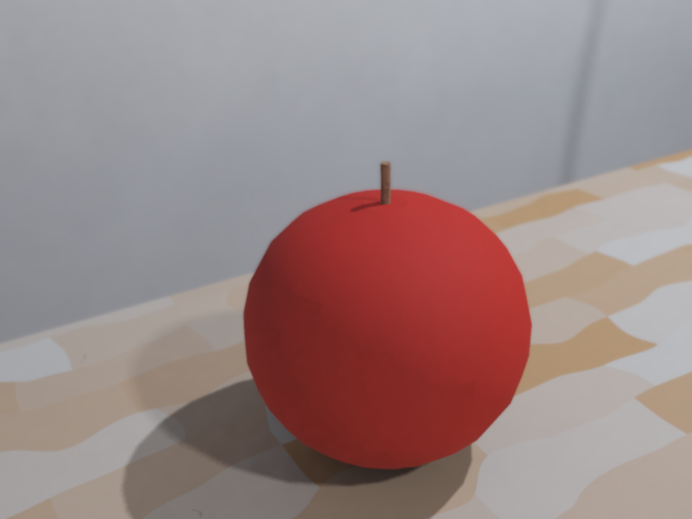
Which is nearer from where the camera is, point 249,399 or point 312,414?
point 312,414

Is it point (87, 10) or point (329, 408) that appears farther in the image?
point (87, 10)

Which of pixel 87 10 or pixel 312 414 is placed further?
pixel 87 10

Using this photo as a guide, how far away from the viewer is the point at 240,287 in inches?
11.85

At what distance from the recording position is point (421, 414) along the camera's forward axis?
0.563ft

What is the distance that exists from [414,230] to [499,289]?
0.024 m

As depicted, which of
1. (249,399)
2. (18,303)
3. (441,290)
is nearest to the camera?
(441,290)

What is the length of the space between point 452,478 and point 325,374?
0.053 m

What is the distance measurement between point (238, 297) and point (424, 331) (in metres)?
0.139

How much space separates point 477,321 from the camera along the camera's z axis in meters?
0.172

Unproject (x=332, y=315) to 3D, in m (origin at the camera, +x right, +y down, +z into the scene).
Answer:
(-0.003, 0.012, 0.170)

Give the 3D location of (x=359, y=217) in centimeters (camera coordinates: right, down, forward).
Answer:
(0.3, -1.0, 18.3)

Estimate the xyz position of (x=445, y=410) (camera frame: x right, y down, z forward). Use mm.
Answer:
(22, 34, 173)

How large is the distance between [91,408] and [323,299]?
100 millimetres

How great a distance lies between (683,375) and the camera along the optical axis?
240 millimetres

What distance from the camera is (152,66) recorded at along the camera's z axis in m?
0.424

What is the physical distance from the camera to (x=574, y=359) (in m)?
0.250

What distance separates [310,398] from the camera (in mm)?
175

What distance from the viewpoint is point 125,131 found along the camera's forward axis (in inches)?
16.89

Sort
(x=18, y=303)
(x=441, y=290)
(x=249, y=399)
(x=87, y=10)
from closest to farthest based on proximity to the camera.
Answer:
(x=441, y=290) → (x=249, y=399) → (x=87, y=10) → (x=18, y=303)

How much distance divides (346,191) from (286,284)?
13.83 inches

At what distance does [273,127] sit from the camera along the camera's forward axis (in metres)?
0.478

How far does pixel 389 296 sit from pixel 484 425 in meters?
0.043
